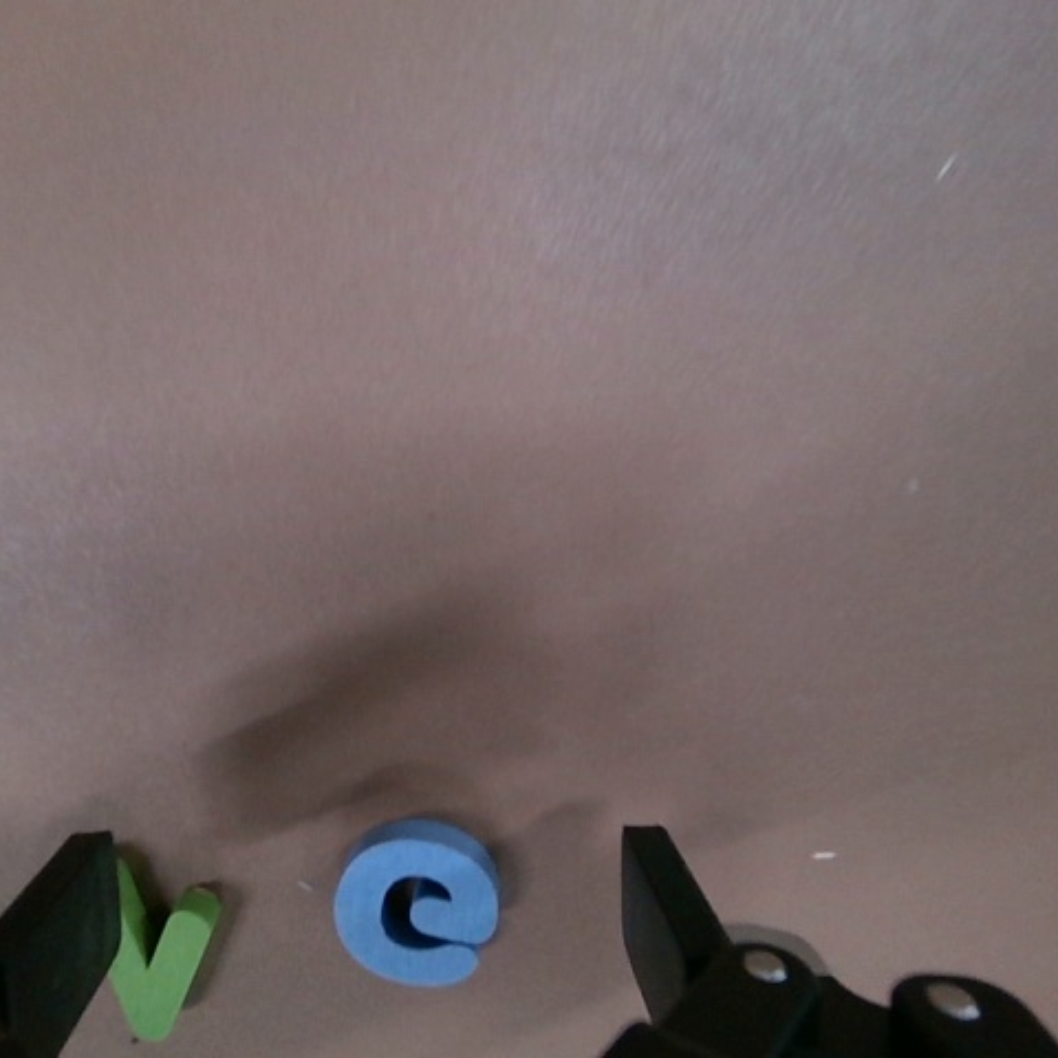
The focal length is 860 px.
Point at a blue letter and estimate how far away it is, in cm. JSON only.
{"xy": [417, 891], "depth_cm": 16.7}
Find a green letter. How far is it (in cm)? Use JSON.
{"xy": [148, 979], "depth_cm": 16.9}
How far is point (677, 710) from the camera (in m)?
0.160
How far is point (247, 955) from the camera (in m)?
0.175
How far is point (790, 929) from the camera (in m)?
0.168
